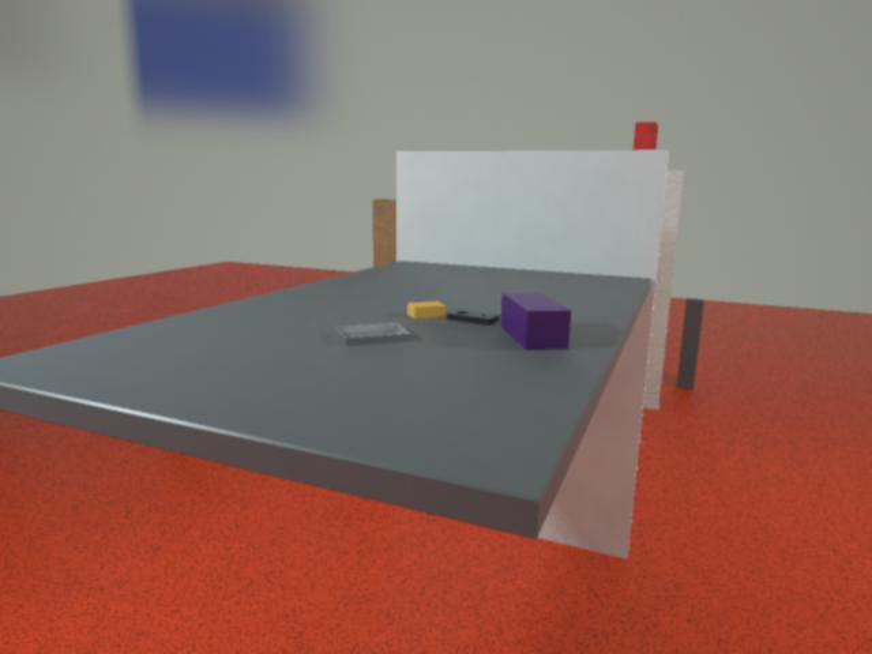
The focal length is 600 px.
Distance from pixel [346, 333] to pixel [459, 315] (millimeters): 173
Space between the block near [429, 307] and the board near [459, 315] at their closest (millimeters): 11
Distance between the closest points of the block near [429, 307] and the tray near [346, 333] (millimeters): 74
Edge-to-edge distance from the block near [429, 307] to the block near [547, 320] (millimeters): 97
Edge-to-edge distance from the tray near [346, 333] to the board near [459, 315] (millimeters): 97
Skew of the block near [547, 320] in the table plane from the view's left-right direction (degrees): 82
